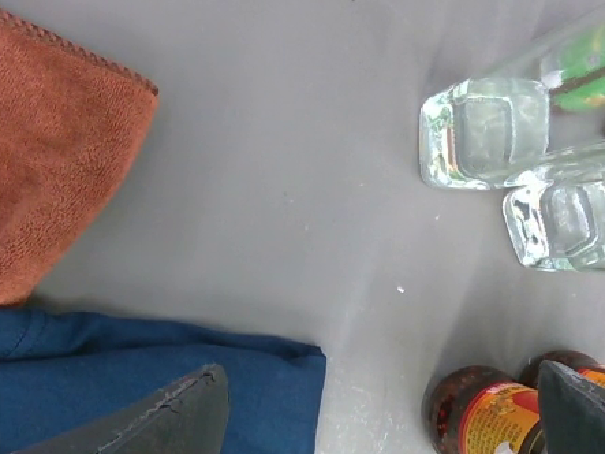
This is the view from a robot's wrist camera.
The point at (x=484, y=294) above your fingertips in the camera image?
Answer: yes
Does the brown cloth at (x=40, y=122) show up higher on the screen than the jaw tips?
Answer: yes
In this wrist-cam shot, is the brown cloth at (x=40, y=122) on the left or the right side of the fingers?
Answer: left
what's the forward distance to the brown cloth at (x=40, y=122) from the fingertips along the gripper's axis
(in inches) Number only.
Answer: 5.1
